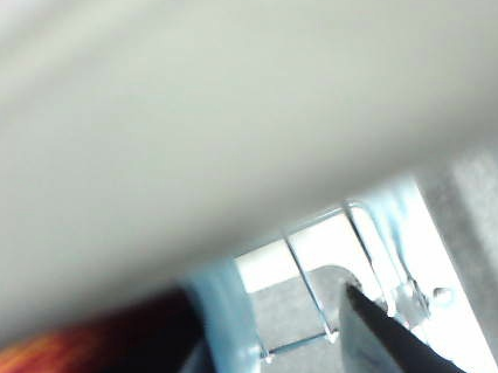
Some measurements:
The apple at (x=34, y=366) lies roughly 59 millimetres from the fingertips.
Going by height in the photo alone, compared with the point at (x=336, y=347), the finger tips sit higher.
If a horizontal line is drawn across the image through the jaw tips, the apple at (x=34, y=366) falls below it.
